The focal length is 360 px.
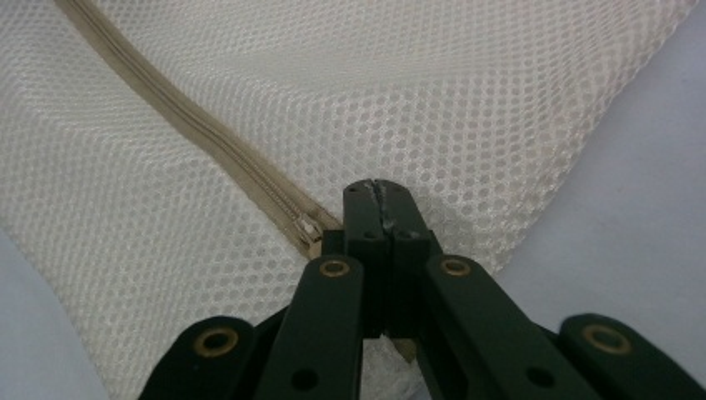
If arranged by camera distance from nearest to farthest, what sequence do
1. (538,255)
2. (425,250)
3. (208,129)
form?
(425,250)
(538,255)
(208,129)

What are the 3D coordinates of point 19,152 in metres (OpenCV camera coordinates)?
(-0.137, -0.019, 0.148)

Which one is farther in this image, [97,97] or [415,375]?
[97,97]

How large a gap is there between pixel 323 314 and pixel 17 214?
0.472ft

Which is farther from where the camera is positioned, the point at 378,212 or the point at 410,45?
the point at 410,45

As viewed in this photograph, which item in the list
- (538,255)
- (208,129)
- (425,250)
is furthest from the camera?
(208,129)

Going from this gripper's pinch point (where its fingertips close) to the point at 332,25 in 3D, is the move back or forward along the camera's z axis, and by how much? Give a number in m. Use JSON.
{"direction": "forward", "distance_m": 0.043}

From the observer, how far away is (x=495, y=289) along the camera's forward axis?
65mm

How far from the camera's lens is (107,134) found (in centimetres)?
14.2

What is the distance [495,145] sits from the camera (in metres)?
0.097

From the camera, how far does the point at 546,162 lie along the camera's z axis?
9.2cm

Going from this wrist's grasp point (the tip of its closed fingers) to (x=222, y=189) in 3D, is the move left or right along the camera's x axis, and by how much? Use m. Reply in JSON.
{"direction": "left", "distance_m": 0.048}

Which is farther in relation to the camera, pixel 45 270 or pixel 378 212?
pixel 45 270

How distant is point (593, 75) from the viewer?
0.115 meters

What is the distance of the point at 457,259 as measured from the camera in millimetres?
73

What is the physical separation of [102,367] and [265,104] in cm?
9.0

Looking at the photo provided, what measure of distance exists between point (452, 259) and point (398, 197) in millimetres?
22

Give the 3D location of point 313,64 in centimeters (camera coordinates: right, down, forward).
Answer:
(-1.6, -5.5, 14.6)

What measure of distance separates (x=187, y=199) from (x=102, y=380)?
53 millimetres

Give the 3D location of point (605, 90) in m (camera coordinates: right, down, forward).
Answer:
(0.079, -0.034, 0.112)

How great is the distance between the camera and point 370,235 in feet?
0.256

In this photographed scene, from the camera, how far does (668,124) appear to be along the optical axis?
108mm

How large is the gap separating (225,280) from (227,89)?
8.0 centimetres

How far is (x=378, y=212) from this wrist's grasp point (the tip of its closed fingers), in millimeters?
28

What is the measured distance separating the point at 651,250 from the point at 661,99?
0.168ft

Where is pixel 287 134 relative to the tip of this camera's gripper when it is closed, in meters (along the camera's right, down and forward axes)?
(-0.030, -0.027, 0.003)

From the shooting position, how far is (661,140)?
0.348 feet
